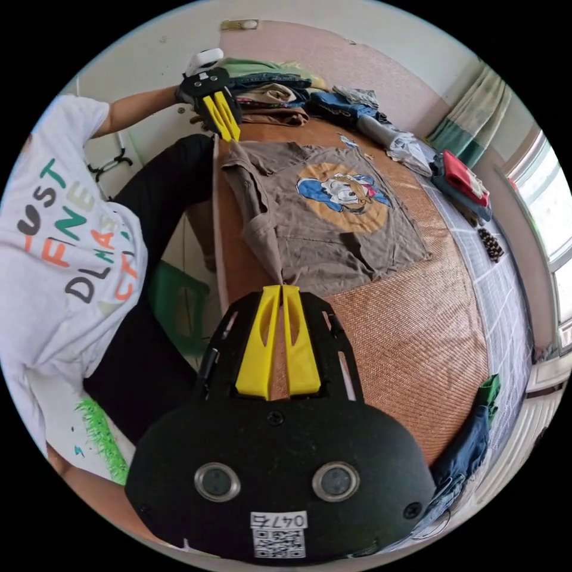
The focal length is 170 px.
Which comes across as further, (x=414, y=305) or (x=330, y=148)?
(x=330, y=148)

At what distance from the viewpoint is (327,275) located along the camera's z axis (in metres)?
0.339

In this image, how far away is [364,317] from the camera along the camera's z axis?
33.1 centimetres

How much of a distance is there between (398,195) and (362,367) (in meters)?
0.607

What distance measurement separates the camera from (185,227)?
1.159 m

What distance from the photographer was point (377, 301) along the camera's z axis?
1.138ft

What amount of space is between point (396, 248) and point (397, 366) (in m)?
0.308

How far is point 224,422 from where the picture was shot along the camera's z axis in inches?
1.73

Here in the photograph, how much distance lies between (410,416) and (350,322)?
31.3 cm

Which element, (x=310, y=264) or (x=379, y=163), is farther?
(x=379, y=163)

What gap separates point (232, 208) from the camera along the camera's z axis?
1.176 feet

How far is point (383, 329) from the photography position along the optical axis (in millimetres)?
331

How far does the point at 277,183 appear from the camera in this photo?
390 mm

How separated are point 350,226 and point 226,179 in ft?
1.153

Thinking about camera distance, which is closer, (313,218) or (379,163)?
(313,218)

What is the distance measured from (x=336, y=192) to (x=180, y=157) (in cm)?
55.7

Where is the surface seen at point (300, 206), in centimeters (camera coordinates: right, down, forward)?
(2.8, -20.8, 37.7)

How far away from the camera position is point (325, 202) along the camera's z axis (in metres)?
0.394

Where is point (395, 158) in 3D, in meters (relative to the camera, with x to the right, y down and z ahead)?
(0.549, -0.687, 0.591)

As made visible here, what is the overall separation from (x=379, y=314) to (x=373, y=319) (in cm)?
2.1

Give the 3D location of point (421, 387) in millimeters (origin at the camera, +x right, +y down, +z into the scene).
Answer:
(342, 243, 308)
